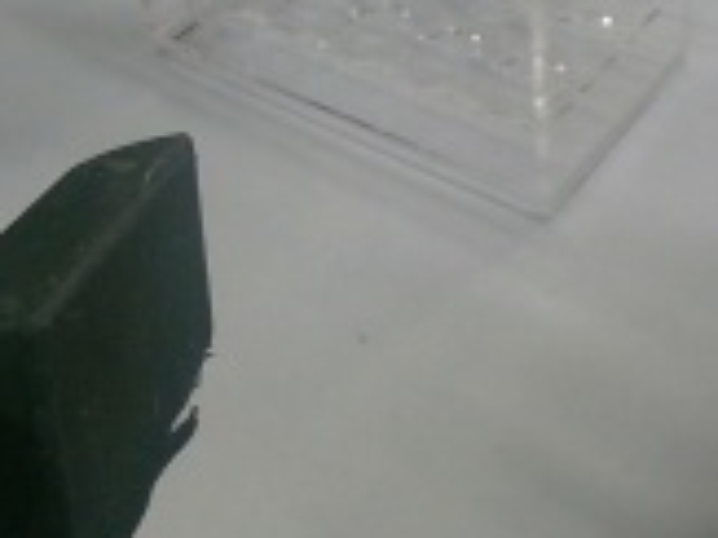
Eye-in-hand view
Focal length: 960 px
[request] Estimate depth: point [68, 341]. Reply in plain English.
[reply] From the lens, point [68, 341] is about 75 millimeters away.
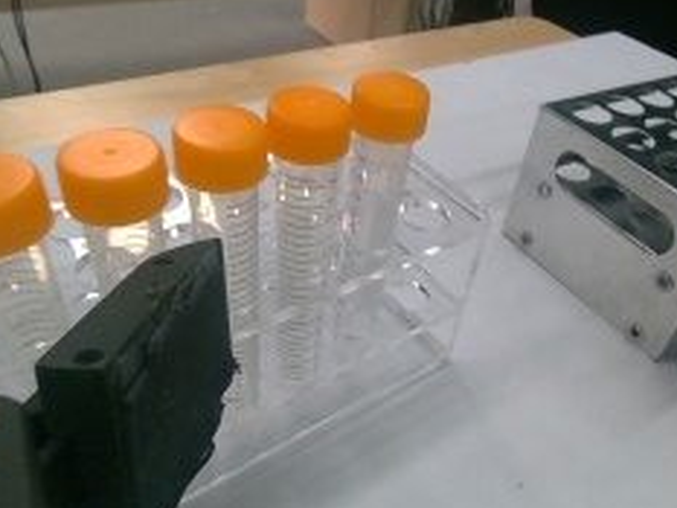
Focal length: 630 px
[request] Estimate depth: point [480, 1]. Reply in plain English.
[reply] From the lens, point [480, 1] is about 1478 millimeters away.
